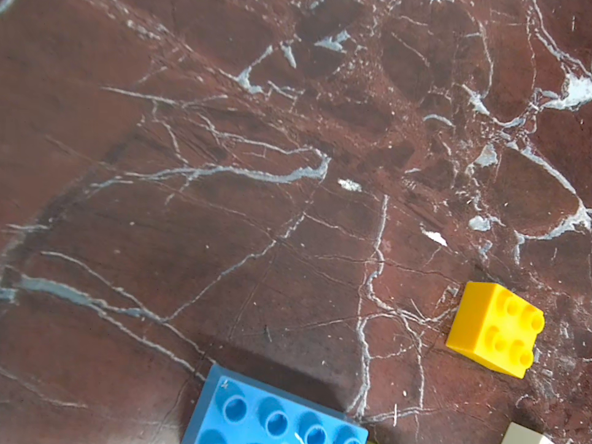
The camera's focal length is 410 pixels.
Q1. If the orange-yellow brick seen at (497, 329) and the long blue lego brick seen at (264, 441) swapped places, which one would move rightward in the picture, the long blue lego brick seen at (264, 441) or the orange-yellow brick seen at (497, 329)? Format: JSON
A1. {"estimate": "the long blue lego brick"}

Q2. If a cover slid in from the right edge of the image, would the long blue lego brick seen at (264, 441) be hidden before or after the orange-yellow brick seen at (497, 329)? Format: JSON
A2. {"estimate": "after"}

